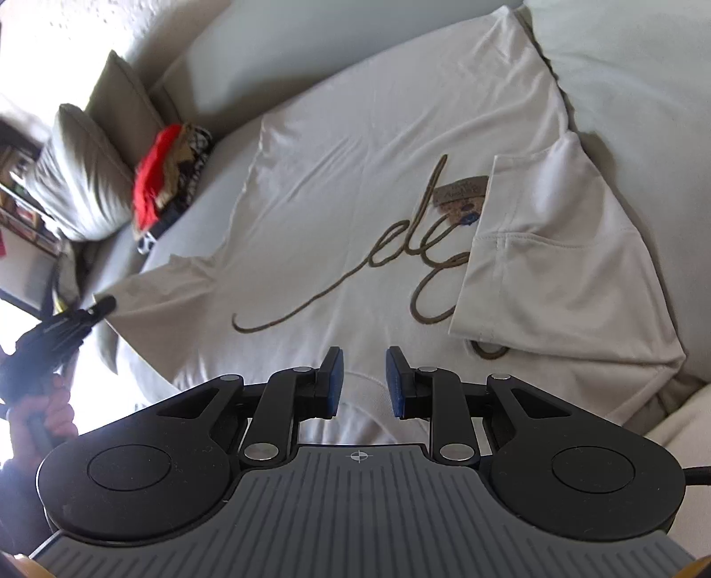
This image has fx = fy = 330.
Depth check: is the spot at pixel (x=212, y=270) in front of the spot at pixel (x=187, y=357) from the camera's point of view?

no

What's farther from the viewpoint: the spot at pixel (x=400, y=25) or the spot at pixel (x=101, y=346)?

Comparing the spot at pixel (x=101, y=346) and the spot at pixel (x=400, y=25), the more distant object is the spot at pixel (x=101, y=346).

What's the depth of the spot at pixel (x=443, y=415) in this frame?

From the viewpoint of this photo, the spot at pixel (x=443, y=415) is 7.2 cm away.

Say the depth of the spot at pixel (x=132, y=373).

From where the picture was taken, the spot at pixel (x=132, y=373) is about 39.8 cm away.

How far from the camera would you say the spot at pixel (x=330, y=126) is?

The camera sees the spot at pixel (x=330, y=126) at a depth of 37.6 cm.

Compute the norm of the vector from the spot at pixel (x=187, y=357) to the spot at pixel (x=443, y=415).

Taking depth into account, the spot at pixel (x=187, y=357) and the spot at pixel (x=443, y=415) are 29.8 cm apart.

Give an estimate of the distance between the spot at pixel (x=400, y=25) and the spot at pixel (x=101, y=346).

A string stretched from the spot at pixel (x=400, y=25) to the spot at pixel (x=101, y=346) would measure 98.1 cm.

